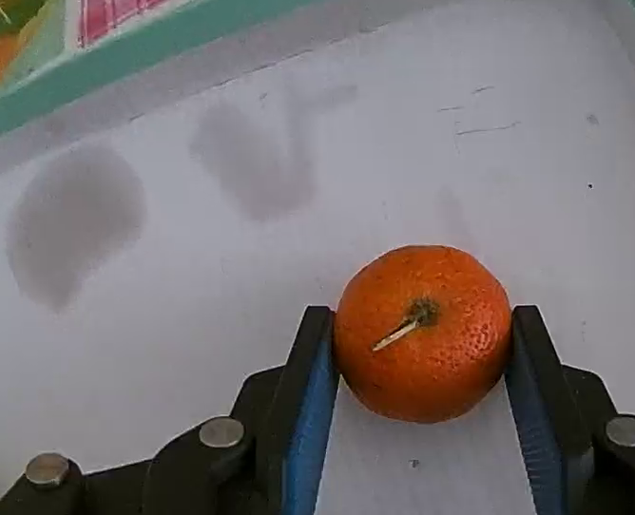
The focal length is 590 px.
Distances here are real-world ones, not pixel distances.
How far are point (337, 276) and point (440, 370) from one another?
47mm

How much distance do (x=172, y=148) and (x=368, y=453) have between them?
0.328 feet

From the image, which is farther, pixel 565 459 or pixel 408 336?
pixel 408 336

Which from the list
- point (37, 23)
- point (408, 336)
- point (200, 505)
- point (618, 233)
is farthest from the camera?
point (37, 23)

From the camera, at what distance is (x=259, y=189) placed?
0.154 metres

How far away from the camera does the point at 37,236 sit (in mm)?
176

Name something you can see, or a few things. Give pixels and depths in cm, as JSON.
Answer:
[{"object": "orange", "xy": [423, 343], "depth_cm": 10.2}]

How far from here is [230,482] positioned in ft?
0.255

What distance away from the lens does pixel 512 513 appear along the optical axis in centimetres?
11.7

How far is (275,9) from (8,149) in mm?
105

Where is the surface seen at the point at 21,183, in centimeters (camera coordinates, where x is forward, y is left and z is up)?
(18.4, 10.4, 2.2)

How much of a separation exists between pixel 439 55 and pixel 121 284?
0.359 ft

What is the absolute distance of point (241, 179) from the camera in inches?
6.17

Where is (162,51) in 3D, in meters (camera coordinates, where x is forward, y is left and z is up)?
(0.153, 0.045, 0.056)

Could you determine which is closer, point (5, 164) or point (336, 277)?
point (336, 277)

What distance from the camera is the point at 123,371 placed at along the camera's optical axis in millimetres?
155

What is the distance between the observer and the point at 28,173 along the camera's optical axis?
0.184m

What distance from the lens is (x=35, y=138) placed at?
0.576 feet
